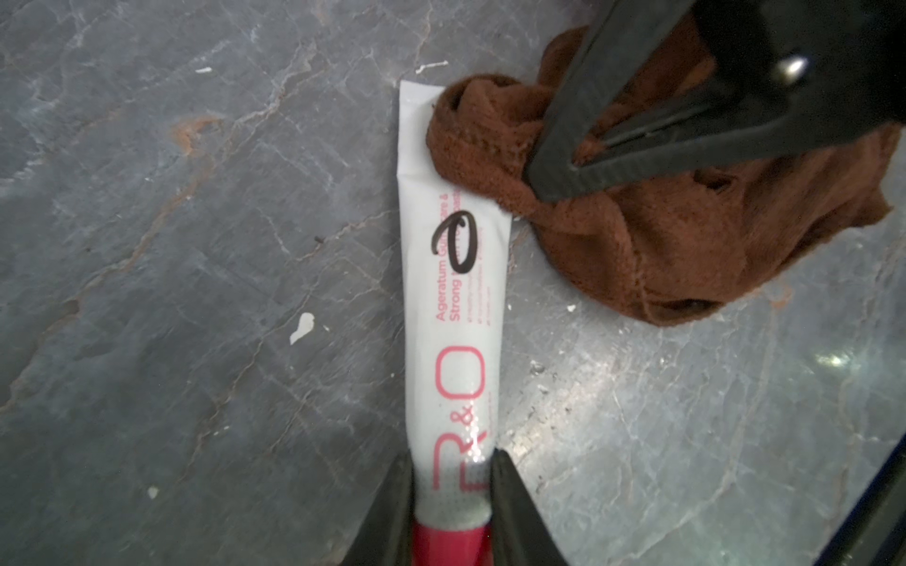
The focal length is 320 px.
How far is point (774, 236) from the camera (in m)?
0.11
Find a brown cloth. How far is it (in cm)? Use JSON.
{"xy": [665, 246], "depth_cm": 11.2}
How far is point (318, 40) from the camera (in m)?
0.14
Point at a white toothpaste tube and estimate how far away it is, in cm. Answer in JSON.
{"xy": [454, 227], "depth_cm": 10.6}
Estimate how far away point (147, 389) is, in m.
0.11
